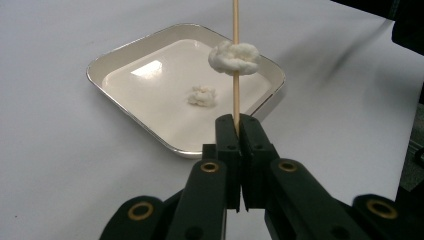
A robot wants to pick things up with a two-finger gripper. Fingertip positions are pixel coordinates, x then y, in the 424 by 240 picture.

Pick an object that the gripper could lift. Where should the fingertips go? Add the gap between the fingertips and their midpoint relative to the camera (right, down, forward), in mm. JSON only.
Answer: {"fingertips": [[177, 95], [226, 100]], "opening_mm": 47, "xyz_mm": [-10, -21, 208]}

